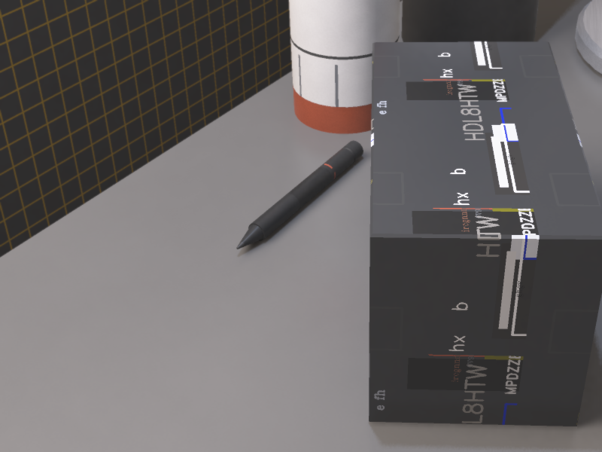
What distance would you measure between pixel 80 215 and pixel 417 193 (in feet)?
0.623

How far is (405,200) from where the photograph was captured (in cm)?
29.9

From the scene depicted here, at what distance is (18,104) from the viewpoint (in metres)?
0.844

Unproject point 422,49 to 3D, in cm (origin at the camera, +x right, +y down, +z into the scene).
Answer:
(4.7, -6.8, 38.1)

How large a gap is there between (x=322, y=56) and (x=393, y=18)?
38 mm

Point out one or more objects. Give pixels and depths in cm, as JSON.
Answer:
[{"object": "pen", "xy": [301, 193], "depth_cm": 43.0}]

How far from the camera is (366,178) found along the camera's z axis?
1.485 feet

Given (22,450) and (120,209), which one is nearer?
(22,450)

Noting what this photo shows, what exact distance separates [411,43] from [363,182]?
0.083 m

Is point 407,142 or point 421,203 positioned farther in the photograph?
point 407,142

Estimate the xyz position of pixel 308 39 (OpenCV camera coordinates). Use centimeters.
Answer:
(0.3, -8.8, 46.3)

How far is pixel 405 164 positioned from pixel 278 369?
91mm

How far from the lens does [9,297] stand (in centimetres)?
39.2

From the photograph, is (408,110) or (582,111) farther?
(582,111)

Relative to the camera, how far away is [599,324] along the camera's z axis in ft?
1.204

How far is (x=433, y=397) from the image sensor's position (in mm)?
322

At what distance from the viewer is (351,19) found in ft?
1.475

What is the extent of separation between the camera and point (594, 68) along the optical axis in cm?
53.1
